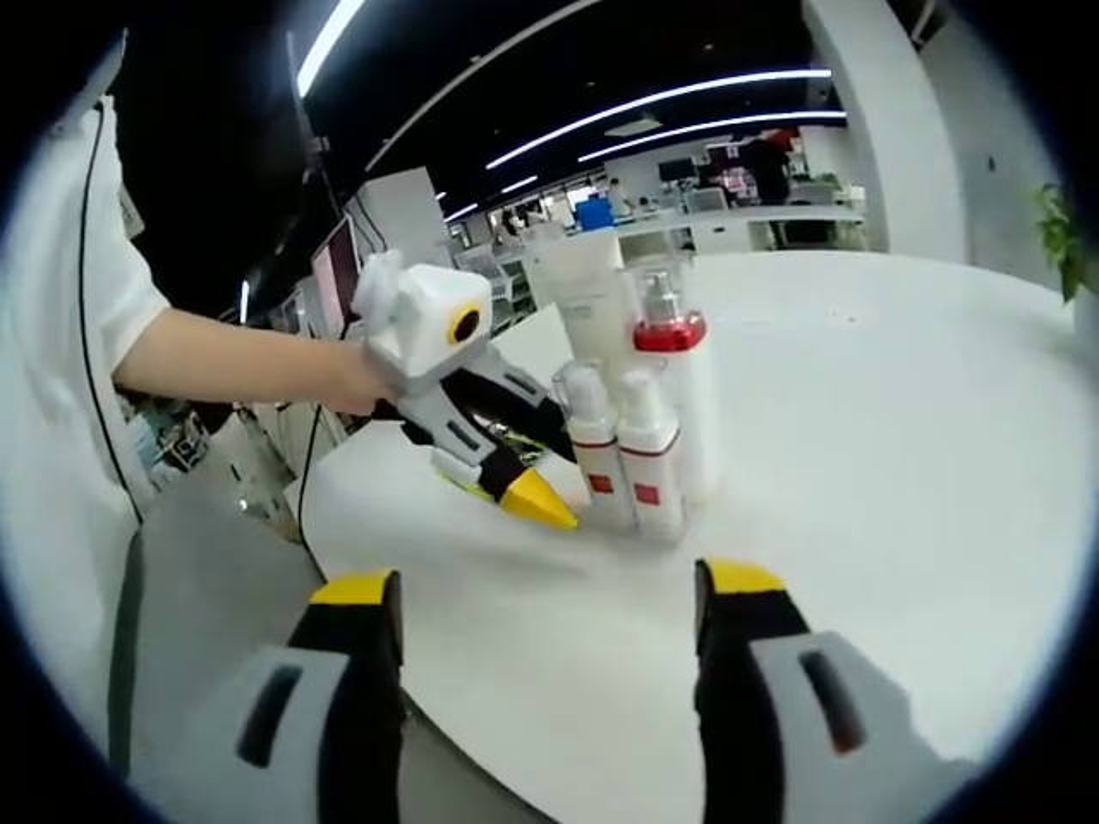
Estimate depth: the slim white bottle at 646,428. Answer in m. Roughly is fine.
0.17 metres.

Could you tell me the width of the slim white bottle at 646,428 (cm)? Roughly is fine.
3 centimetres.

